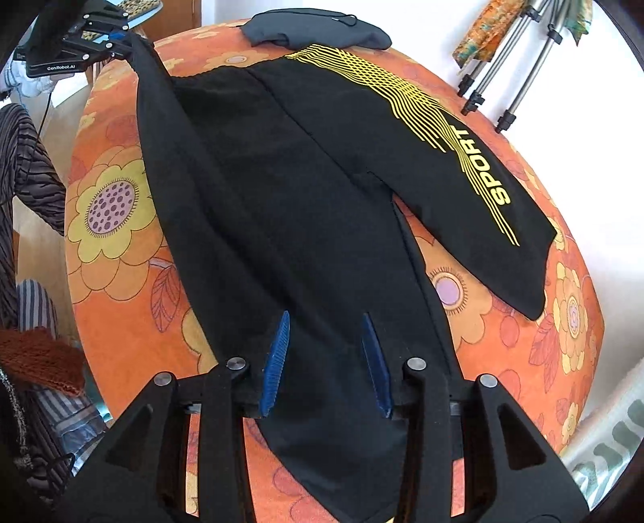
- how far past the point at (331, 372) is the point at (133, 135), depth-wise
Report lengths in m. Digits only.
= 0.054
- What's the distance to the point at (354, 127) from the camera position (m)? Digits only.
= 0.226
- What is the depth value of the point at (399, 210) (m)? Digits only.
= 0.191
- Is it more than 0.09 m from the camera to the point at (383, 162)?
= yep
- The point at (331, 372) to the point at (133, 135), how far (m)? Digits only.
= 0.295
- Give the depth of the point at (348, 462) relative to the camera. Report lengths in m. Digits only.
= 0.111
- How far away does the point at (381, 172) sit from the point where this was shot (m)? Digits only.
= 0.190
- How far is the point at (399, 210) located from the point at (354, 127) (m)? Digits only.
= 0.103
